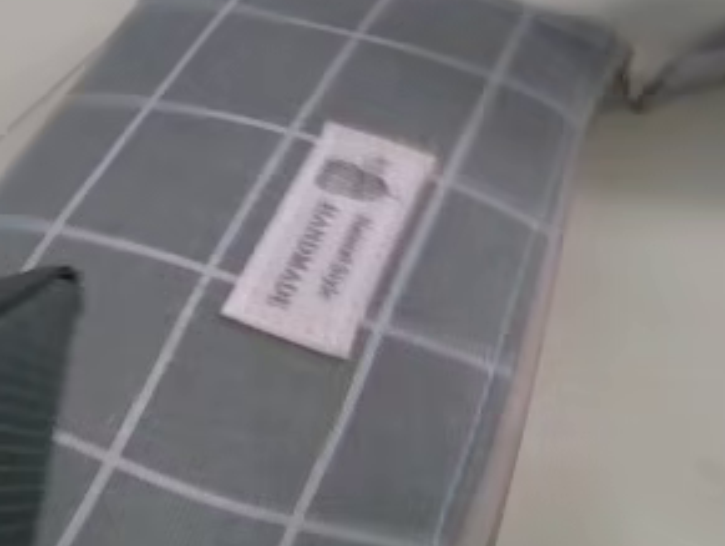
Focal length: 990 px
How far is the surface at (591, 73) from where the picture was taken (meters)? 0.248 m, roughly.
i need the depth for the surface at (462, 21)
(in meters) Around 0.246 m.
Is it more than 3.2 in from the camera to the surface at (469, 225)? Yes
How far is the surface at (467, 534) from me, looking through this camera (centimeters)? It's roughly 16.1 cm from the lens.
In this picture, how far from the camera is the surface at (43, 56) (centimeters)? Approximately 31.6 cm.
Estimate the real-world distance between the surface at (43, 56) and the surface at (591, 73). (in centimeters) I get 17.7 cm.
